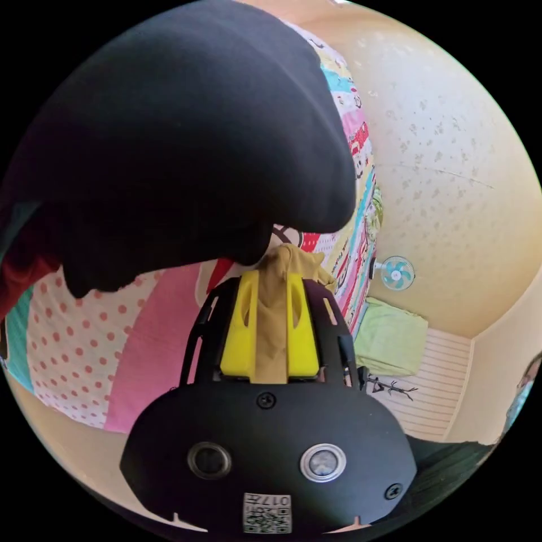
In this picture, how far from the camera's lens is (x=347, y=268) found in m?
0.704

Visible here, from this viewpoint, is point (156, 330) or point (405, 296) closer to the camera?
point (156, 330)

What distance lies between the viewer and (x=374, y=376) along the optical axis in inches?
70.35

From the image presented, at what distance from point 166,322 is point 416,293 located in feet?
8.282

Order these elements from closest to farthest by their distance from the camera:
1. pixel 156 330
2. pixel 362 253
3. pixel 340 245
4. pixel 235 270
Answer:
1. pixel 156 330
2. pixel 235 270
3. pixel 340 245
4. pixel 362 253

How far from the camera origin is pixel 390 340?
1785mm

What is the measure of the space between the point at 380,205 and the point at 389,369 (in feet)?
6.874

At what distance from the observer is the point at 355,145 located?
529 millimetres

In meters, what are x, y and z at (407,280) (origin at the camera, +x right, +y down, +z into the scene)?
(1.295, 0.039, 1.230)

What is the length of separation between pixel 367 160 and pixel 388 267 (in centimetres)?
104.7

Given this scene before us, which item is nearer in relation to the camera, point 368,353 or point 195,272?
point 195,272

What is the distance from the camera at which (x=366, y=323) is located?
6.667 ft

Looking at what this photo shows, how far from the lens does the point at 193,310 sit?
167mm

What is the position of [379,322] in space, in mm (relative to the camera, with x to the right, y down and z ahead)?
(1535, 659, 1970)

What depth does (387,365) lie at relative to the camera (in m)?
1.653

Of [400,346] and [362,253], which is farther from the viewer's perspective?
[400,346]

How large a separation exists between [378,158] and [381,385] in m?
2.733

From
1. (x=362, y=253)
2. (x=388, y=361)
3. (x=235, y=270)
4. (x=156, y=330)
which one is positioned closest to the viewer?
(x=156, y=330)

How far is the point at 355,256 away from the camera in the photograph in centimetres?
80.0

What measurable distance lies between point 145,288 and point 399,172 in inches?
60.74

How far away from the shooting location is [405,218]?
110.3 centimetres

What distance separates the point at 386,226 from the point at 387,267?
0.405 meters

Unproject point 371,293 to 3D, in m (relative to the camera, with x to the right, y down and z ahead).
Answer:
(1.493, 0.252, 2.169)
